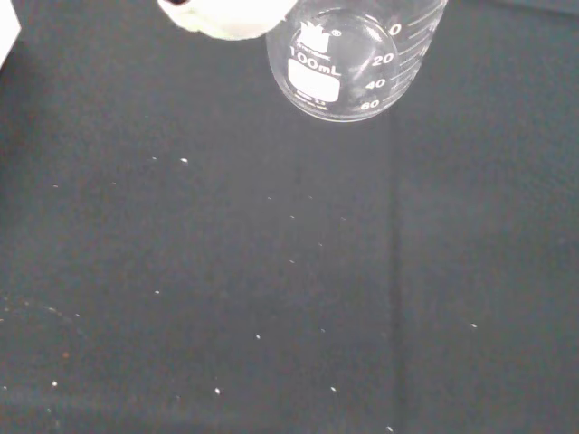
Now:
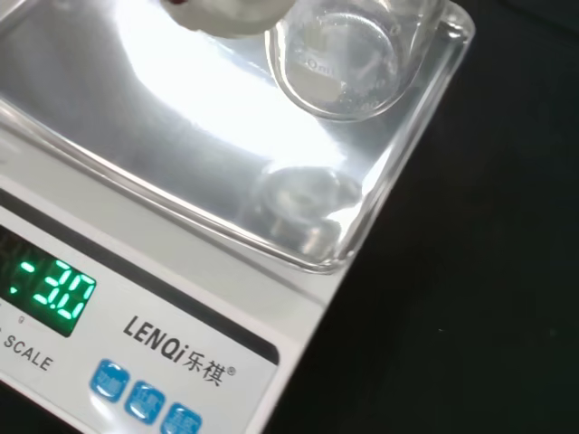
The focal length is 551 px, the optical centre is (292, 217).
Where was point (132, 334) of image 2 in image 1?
out of view
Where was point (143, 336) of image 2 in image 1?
out of view
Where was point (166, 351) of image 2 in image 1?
out of view
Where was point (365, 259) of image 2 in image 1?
out of view
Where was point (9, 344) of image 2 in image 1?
out of view
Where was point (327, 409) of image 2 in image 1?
out of view
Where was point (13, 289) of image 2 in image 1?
out of view
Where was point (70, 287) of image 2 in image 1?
out of view
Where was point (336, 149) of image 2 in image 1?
out of view
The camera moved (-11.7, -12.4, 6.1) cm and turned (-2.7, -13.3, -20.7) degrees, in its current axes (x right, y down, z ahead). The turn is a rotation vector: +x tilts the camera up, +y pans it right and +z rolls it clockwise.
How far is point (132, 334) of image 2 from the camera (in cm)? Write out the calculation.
Match in image 1: out of view, so can't triangulate
Depth by eye ≈ 21.4 cm
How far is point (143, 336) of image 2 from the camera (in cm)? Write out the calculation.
Match in image 1: out of view, so can't triangulate
Depth by eye ≈ 21.3 cm
